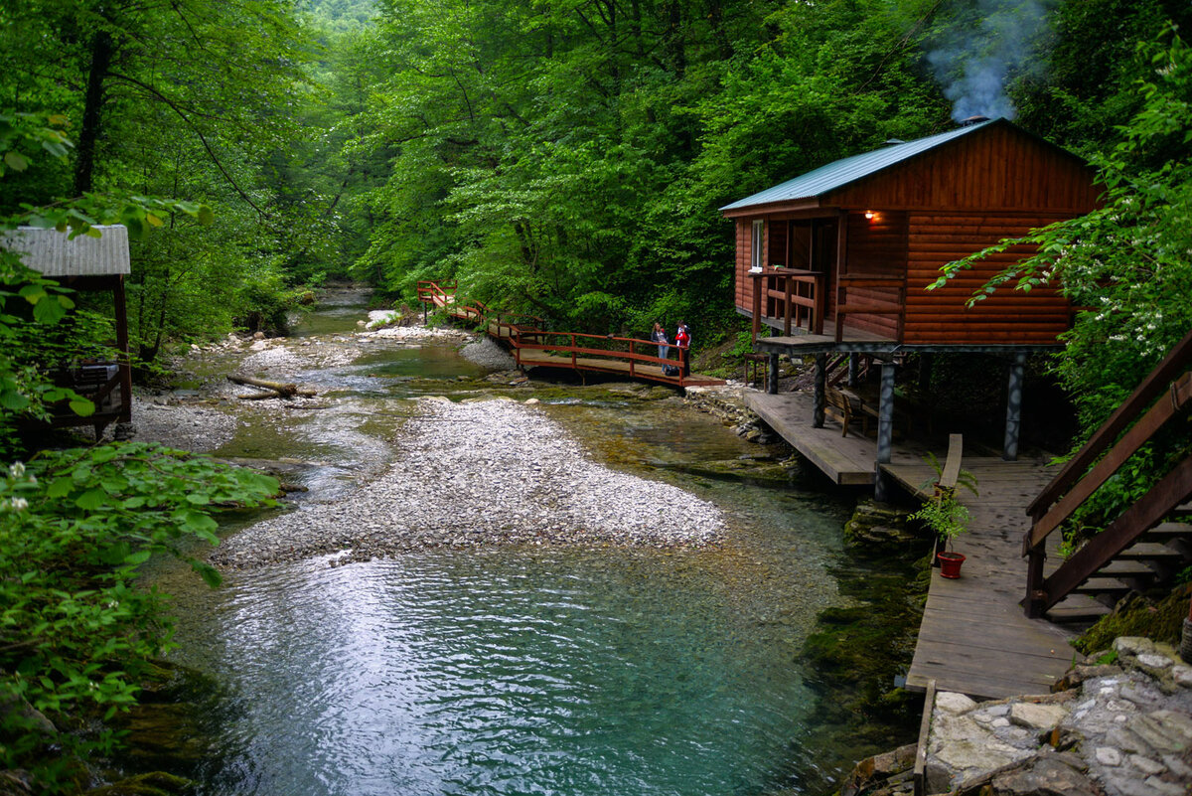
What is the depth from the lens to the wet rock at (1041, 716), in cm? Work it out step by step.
Edge pixels: (1008, 712), (1065, 716)
Physical span across the view ≈ 38.4 cm
Span in pixels = √((1065 - 1008)² + (716 - 712)²) = 57 px
Focal length ≈ 790 px
Distance = focal length · physical span / span in pixels = 790 · 38.4 / 57 = 532.2 cm
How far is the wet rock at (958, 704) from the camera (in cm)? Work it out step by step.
Edge pixels: (935, 699), (976, 705)
Physical span across the view ≈ 31.5 cm
Span in pixels = √((976 - 935)² + (705 - 699)²) = 41 px
Distance = focal length · physical span / span in pixels = 790 · 31.5 / 41 = 607.0 cm
